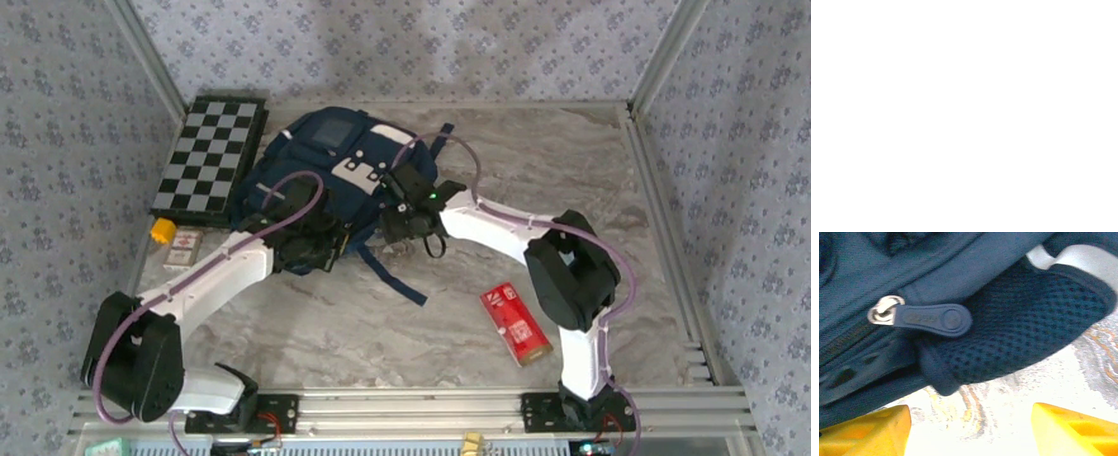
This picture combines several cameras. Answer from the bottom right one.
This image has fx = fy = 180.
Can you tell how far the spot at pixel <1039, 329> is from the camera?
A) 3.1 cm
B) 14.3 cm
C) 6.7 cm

C

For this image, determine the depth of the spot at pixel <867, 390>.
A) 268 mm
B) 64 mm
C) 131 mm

B

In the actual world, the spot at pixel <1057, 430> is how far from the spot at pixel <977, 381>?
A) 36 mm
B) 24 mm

A

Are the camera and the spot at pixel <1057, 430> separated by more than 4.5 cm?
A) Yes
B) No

A

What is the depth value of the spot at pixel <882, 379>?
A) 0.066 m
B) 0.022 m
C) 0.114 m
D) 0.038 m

A

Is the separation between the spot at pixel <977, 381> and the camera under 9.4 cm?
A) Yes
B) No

A

